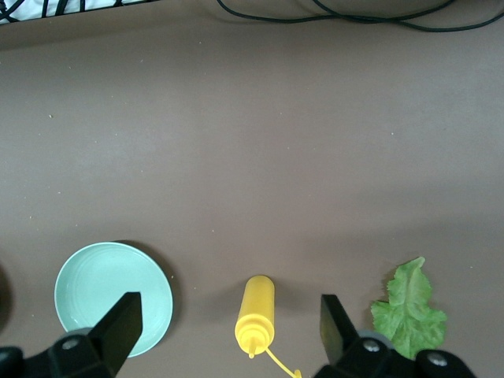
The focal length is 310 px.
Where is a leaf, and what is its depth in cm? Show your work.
Location: (415, 327)
Opposite edges: (373, 323), (428, 303)
Size in pixels = sqrt((428 - 373)^2 + (323 - 303)^2) = 59 px
Real size: about 8.8 cm
Distance from the camera = focal length * real size / size in pixels = 310 * 8.8 / 59 = 46.2 cm
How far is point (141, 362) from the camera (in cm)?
52.8
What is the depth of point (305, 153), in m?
0.47
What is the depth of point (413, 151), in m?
0.46
